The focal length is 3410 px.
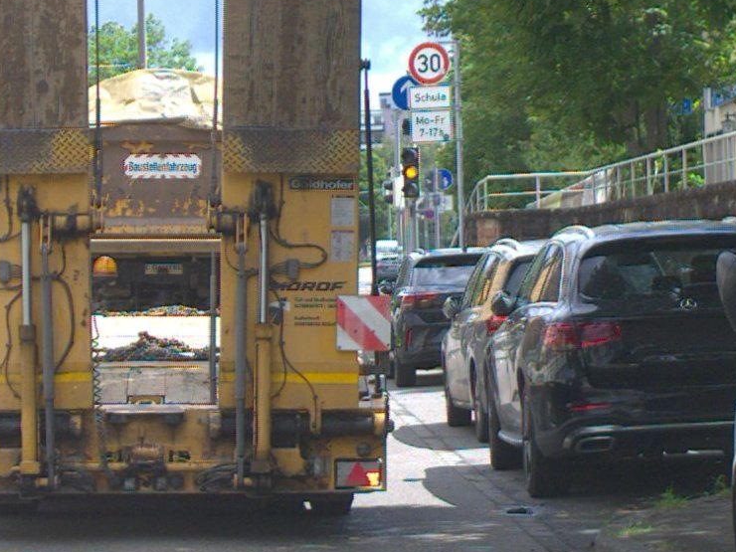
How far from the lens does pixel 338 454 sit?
17556mm

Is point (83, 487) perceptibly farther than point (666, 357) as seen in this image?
No

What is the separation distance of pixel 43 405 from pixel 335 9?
2493 millimetres

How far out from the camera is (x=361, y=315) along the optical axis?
17158 mm

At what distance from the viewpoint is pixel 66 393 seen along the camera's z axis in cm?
1736

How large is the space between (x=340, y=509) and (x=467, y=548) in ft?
4.10

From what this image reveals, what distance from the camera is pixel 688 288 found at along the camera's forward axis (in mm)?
20219

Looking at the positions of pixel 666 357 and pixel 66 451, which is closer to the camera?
pixel 66 451

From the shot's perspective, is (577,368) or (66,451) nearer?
(66,451)

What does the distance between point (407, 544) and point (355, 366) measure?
102cm

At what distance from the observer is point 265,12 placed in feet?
56.7

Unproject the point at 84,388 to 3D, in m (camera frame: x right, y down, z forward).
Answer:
(-1.44, 0.57, 17.31)

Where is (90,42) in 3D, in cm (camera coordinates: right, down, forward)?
(-140, -117, 1711)

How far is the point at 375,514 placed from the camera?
1903cm

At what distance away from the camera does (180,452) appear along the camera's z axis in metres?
17.6

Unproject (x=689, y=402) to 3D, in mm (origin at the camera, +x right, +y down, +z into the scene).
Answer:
(1876, 734, 20040)

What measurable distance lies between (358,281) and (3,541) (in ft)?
8.32

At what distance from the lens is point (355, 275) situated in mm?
17402

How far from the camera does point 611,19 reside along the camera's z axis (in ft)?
55.6

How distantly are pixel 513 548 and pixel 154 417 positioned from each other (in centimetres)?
199

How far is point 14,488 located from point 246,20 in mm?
2675
